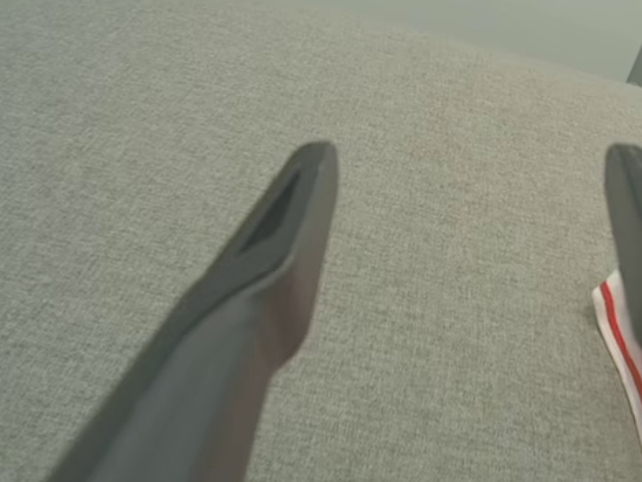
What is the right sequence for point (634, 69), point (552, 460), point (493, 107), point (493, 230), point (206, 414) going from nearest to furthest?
point (206, 414) < point (552, 460) < point (493, 230) < point (493, 107) < point (634, 69)

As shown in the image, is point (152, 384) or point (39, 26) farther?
point (39, 26)

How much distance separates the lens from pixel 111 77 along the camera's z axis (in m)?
0.35

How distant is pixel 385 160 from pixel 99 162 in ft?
0.41

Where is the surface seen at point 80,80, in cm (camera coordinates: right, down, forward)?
(-11.5, -7.8, 34.0)

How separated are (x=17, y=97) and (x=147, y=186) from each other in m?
0.09

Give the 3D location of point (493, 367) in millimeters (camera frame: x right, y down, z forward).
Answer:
(62, 46, 244)

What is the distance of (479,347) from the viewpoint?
250 millimetres

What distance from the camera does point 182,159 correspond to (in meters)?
0.30

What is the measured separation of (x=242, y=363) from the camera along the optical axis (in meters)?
0.08

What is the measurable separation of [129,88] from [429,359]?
0.655 ft

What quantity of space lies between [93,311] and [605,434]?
0.18 m

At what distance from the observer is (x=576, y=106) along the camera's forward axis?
39.6 centimetres

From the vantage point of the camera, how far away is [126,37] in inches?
14.90

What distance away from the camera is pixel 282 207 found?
0.10m

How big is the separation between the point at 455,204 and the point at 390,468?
12.8cm

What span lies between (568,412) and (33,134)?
242 mm

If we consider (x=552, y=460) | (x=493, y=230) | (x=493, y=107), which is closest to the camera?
(x=552, y=460)

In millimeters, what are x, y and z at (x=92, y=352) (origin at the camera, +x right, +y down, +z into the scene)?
(-70, 34, 234)

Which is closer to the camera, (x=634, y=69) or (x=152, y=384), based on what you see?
(x=152, y=384)

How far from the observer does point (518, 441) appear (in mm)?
225

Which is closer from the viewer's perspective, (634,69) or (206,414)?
(206,414)

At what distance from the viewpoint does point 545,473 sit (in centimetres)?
21.9
